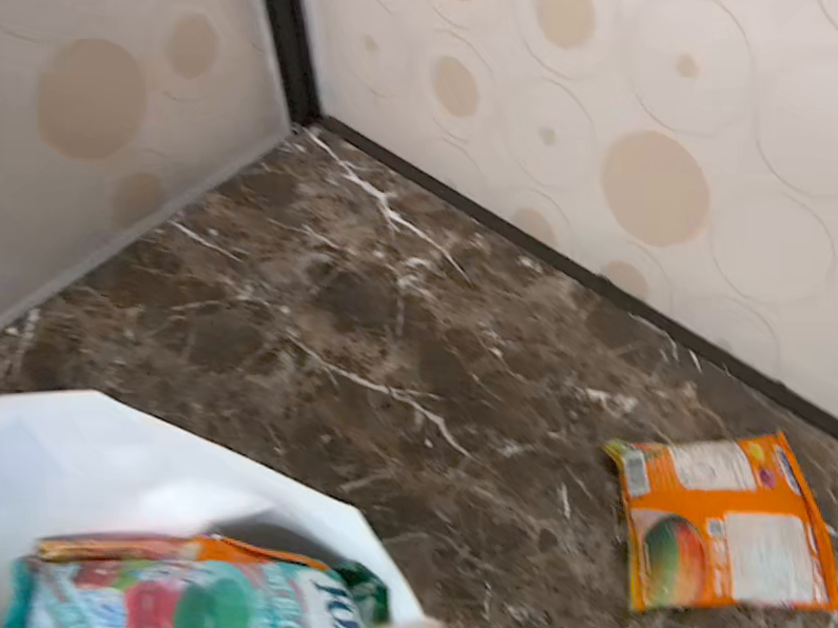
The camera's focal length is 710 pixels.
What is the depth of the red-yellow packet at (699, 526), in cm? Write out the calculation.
Physical size ≈ 14.7 cm
Edges: (629, 531), (821, 520)
Apparent size = √((821 − 629)² + (531 − 520)²) = 192 px
Distance from the camera = focal length × physical size / apparent size = 710 × 14.7 / 192 = 54.4 cm
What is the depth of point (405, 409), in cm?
59.5
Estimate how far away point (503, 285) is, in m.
0.68
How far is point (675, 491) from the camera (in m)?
0.53
